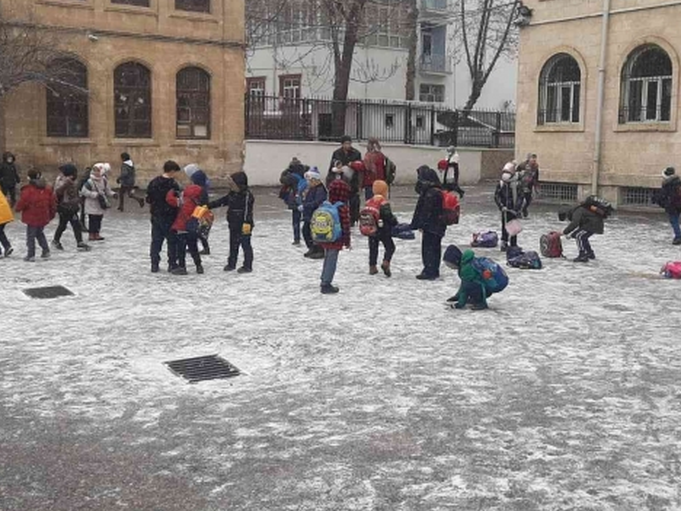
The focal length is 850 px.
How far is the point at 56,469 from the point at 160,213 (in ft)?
24.2

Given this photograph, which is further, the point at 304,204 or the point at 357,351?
the point at 304,204

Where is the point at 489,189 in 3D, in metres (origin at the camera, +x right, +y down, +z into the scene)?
(5.60, -2.46, 31.40)

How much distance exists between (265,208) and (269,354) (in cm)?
1527

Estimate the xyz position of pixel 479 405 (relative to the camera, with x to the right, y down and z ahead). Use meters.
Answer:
(1.03, 1.11, 6.21)

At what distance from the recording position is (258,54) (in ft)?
154

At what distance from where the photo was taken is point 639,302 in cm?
1022

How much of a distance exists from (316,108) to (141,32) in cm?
705

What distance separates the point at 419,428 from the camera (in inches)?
225

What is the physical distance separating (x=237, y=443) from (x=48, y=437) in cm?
123

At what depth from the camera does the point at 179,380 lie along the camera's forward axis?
6979 mm

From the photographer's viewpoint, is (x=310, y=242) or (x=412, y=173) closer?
(x=310, y=242)

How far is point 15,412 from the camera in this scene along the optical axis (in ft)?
20.2

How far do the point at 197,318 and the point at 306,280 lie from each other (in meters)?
2.61

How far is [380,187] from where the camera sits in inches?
450

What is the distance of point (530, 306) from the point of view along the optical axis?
9.91 meters

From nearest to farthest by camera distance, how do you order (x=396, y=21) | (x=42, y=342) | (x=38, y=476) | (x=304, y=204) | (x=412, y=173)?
(x=38, y=476), (x=42, y=342), (x=304, y=204), (x=412, y=173), (x=396, y=21)

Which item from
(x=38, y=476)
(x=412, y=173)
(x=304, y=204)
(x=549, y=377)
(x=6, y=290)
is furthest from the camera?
(x=412, y=173)

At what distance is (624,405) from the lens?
616 centimetres

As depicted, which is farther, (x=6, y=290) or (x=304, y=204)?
(x=304, y=204)

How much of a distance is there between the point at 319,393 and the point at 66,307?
14.5ft

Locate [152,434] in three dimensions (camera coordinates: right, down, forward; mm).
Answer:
(-1235, 1178, 5697)

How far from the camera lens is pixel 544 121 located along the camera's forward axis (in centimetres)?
2543
